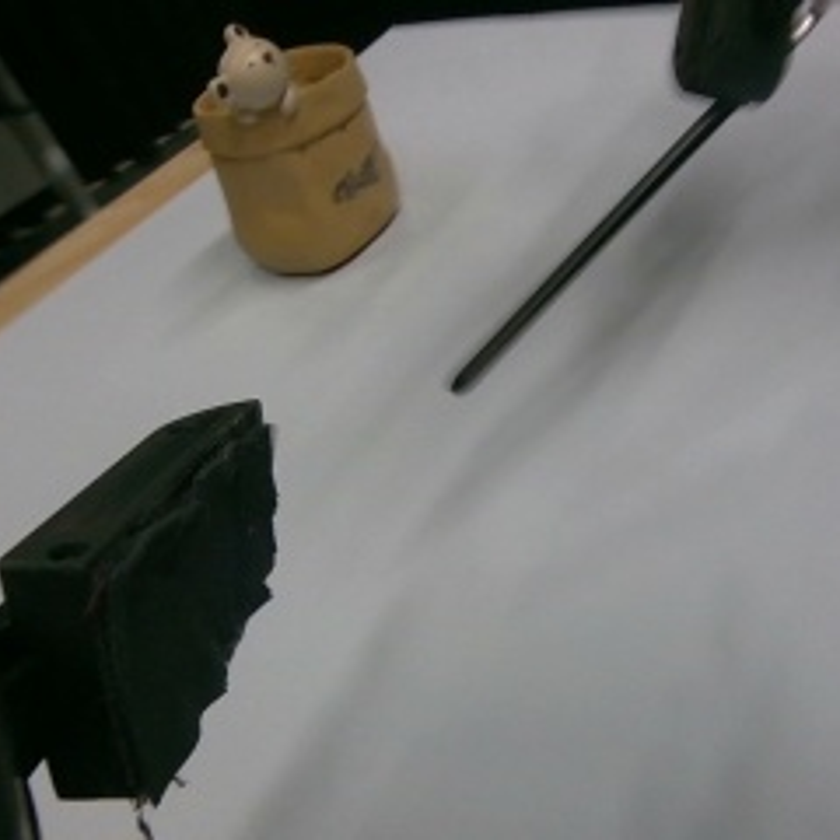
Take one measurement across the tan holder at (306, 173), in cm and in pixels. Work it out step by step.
Real size ≈ 7.5 cm
Edges: (220, 192), (375, 136)
Apparent size = √((375 − 220)² + (192 − 136)²) = 165 px
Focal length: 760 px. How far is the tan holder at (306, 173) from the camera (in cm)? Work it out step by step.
Depth = focal length × real size / apparent size = 760 × 7.5 / 165 = 34.5 cm
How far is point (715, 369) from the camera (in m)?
0.260
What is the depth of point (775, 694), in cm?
17.8
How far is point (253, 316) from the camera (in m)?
0.347
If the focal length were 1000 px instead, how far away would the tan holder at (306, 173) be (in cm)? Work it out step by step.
Depth = focal length × real size / apparent size = 1000 × 7.5 / 165 = 45.5 cm
